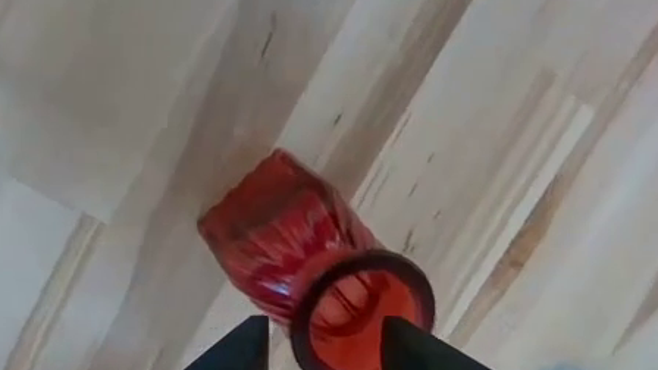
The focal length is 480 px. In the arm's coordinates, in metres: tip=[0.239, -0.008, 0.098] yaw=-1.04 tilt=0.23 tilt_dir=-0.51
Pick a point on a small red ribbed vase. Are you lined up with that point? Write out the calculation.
Small red ribbed vase: at (303, 257)
Going straight down, the gripper lands at: (318, 320)
Offset right in the picture ≈ 0.000 m
Offset up in the picture ≈ 0.012 m
Picture right, in the arm's axes = (cos(yaw), sin(yaw)) = (cos(-1.04), sin(-1.04)) = (0.506, -0.862)
Picture up, in the arm's axes = (-sin(yaw), cos(yaw)) = (0.862, 0.506)
Move = offset right * picture right + offset up * picture up = 0.000 * (0.506, -0.862) + 0.012 * (0.862, 0.506) = (0.010, 0.006) m
Goal = tip + move = (0.239, -0.008) + (0.010, 0.006) = (0.249, -0.002) m
Length of the move = sqrt(0.010^2 + 0.006^2) = 0.012 m
Lined up (within 0.02 m)? 0.012 < 0.02, so yes
